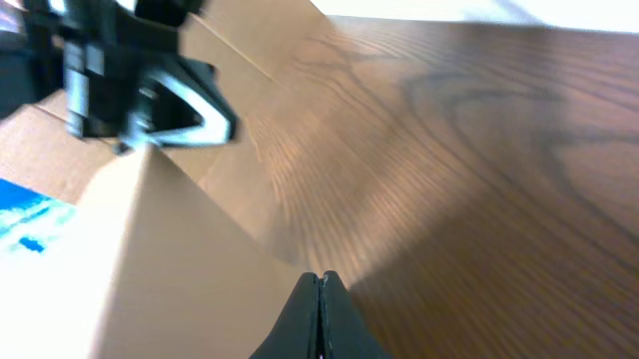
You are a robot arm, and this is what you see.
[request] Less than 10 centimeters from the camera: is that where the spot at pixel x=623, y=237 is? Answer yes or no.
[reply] No.
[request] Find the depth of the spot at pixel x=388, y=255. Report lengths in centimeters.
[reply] Looks like 31.1 centimeters.
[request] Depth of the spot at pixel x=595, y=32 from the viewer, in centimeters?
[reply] It's 26.2 centimeters away.
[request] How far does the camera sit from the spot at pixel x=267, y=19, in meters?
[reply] It's roughly 0.829 meters from the lens.
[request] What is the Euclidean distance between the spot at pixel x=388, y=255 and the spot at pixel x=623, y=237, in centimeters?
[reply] My estimate is 16.9 centimeters.
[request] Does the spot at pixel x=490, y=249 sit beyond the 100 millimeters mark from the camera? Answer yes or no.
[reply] Yes.
